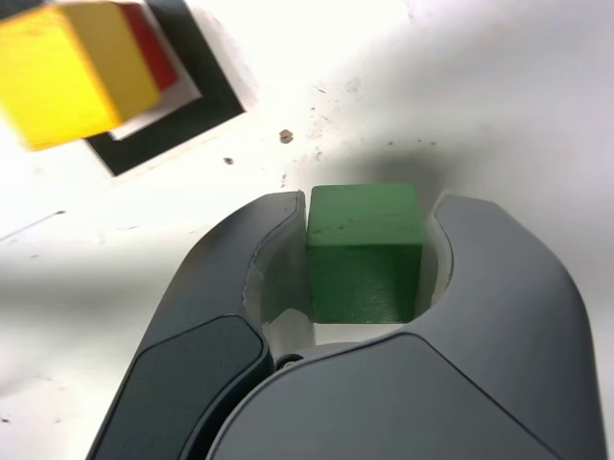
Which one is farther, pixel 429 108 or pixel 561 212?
pixel 561 212

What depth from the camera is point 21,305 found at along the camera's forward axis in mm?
306

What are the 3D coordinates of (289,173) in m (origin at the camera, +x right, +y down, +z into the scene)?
(-0.009, -0.035, 0.231)

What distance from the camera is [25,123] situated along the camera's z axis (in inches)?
5.31

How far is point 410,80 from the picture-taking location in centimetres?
19.8

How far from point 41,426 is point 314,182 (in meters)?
0.425

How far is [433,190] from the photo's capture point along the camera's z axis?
232mm

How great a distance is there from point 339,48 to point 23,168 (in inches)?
8.24

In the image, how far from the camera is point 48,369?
35.2 cm

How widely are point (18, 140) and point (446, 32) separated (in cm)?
25.3

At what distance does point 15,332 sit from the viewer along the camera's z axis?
0.325 metres

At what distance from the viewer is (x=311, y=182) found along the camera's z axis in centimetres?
23.4

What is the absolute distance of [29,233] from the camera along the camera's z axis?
0.265 m

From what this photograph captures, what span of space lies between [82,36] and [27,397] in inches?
15.97

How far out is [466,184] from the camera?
22.9 cm

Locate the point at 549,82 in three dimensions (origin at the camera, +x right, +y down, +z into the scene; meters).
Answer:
(0.129, -0.078, 0.195)

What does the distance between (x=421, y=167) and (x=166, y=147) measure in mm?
154

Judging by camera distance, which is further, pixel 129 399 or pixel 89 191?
pixel 89 191

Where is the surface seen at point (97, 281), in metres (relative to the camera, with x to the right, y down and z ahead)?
(-0.160, 0.039, 0.287)

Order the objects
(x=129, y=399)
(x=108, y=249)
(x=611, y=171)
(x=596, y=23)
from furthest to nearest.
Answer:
(x=108, y=249), (x=611, y=171), (x=596, y=23), (x=129, y=399)

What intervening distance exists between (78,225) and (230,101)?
14.5cm

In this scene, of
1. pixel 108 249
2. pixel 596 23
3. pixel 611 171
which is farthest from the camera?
pixel 108 249

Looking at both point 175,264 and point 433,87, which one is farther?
point 175,264
